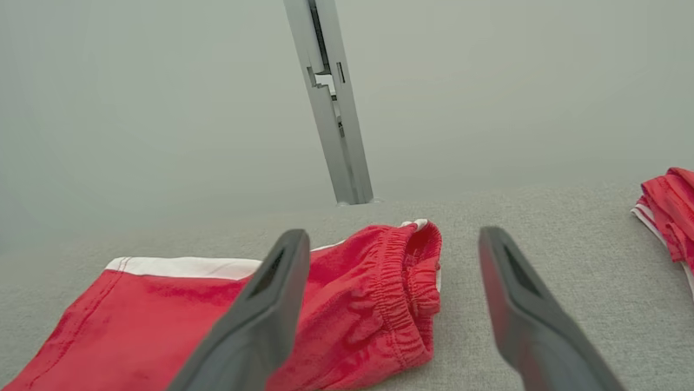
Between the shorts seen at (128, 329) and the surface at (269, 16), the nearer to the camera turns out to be the shorts seen at (128, 329).
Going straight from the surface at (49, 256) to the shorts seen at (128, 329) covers 12.5 inches.
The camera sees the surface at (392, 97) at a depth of 29.8 inches.
